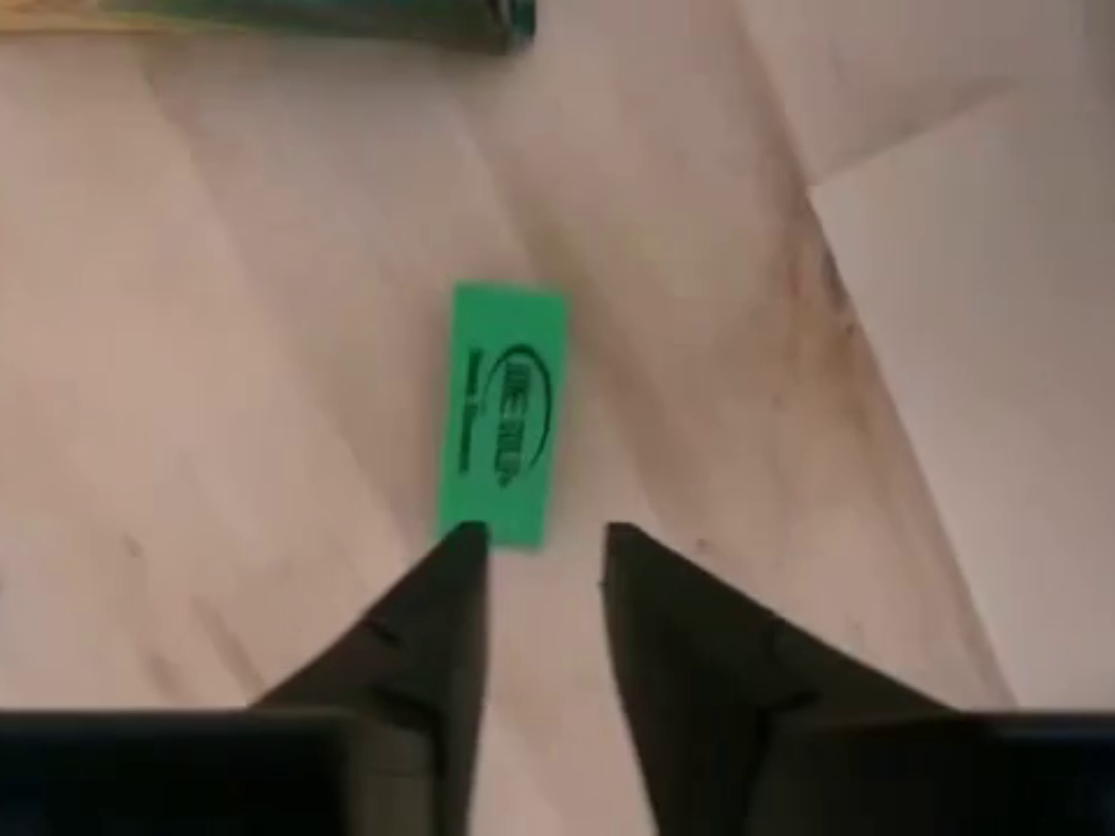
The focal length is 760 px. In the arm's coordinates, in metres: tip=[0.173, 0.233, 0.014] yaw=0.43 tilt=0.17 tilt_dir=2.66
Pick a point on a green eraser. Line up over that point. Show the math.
Green eraser: at (505, 412)
Spot straight below the gripper: (555, 495)
Gap right in the picture ≈ -0.010 m
Gap up in the picture ≈ 0.014 m
Picture right, in the arm's axes = (cos(yaw), sin(yaw)) = (cos(0.43), sin(0.43)) = (0.909, 0.417)
Picture up, in the arm's axes = (-sin(yaw), cos(yaw)) = (-0.417, 0.909)
Move = gap right × picture right + gap up × picture up = -0.010 × (0.909, 0.417) + 0.014 × (-0.417, 0.909) = (-0.015, 0.009) m
Target = tip + move = (0.173, 0.233) + (-0.015, 0.009) = (0.158, 0.242) m
Distance to move = √((-0.015)² + 0.009²) = 0.017 m
Already lined up (within 0.02 m)? 0.017 < 0.02, so yes
